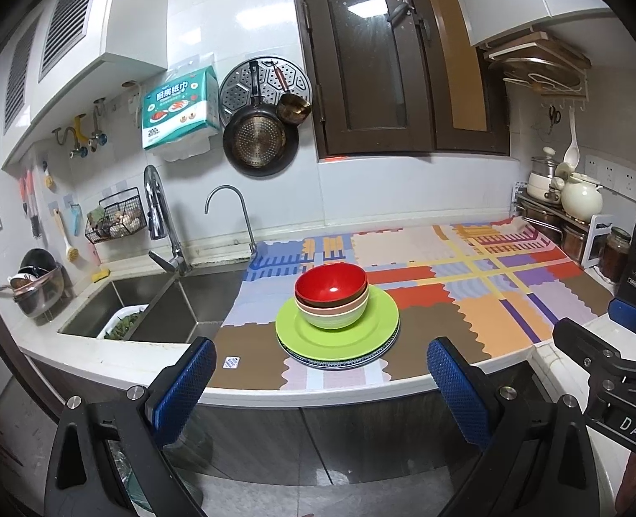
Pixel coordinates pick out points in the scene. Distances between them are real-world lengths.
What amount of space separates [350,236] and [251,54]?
635 millimetres

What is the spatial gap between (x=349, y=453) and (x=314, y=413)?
24.2cm

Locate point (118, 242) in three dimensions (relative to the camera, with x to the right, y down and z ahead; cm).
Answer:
(-81.4, -7.2, 81.7)

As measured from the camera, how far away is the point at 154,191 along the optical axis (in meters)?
0.498

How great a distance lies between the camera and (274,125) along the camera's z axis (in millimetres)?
613

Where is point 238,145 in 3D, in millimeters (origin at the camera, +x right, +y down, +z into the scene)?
(-218, -311, 638)

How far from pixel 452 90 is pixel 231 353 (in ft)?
3.170

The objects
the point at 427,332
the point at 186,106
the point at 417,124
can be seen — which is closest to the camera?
the point at 427,332

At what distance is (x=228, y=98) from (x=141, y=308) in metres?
0.780

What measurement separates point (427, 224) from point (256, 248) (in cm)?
53.5

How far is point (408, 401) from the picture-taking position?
340 millimetres

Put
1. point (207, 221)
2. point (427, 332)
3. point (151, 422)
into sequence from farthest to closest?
point (207, 221) > point (427, 332) > point (151, 422)

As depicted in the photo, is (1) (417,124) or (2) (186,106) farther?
(1) (417,124)

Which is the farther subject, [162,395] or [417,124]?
[417,124]

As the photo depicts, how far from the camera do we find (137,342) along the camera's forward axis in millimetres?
435

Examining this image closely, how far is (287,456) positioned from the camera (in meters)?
0.453

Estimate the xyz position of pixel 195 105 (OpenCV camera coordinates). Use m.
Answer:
(-0.316, -0.394, 0.521)

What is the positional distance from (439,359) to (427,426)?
454 millimetres

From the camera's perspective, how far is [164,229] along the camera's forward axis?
1.674ft

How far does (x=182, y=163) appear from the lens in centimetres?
69.0

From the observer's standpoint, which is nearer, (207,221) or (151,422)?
(151,422)

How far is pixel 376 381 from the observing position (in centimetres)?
31.7

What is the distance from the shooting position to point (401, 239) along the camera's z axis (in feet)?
2.338
